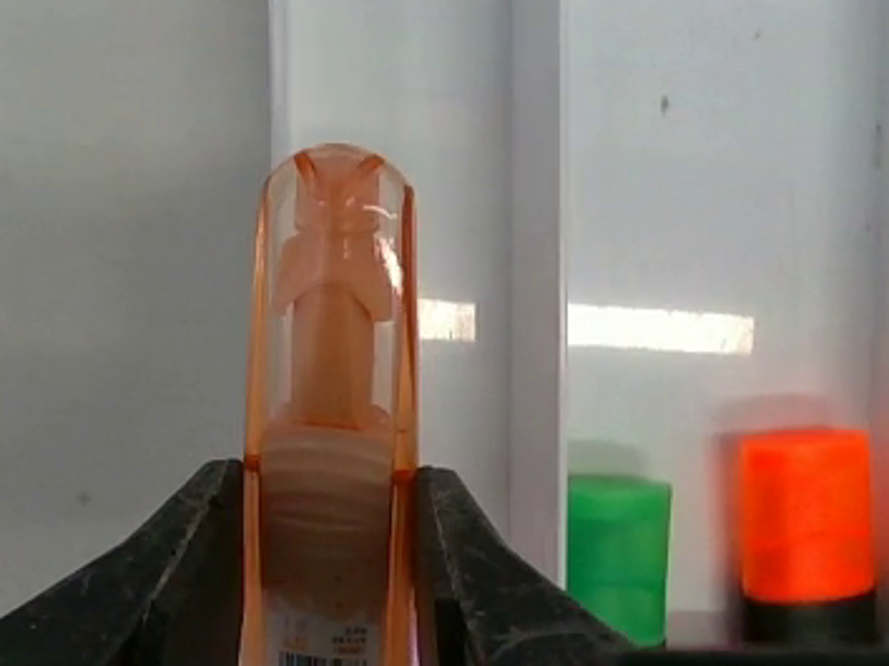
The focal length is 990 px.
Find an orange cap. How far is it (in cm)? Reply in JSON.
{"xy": [802, 518], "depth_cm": 19.6}
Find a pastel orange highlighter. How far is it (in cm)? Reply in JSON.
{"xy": [332, 456], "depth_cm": 13.1}
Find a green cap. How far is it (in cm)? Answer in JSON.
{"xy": [619, 513], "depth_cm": 19.2}
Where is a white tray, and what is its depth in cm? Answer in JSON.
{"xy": [669, 54], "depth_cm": 20.2}
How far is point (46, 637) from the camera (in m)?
0.08
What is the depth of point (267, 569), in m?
0.14
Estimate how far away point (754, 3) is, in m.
0.20
